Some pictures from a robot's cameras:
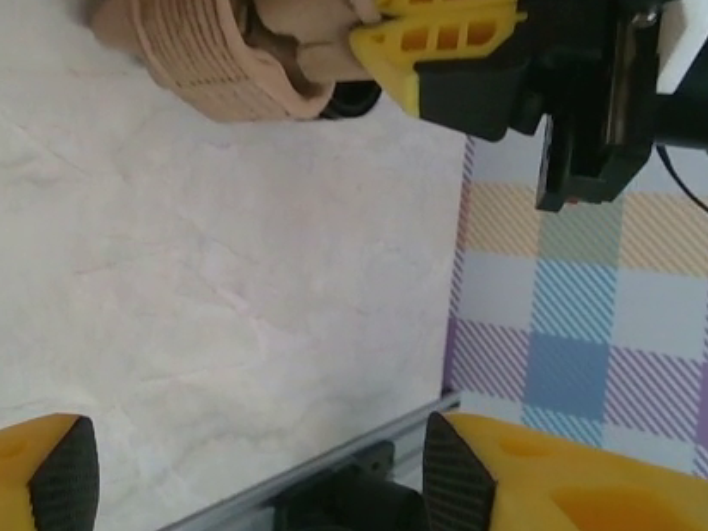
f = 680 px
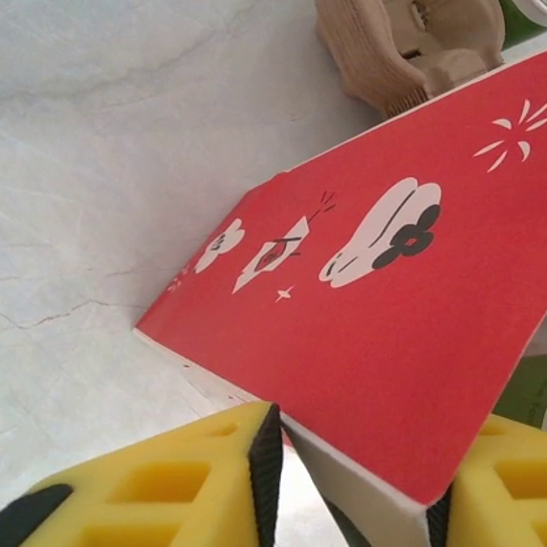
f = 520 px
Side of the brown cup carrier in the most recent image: right.
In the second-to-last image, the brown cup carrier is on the left.
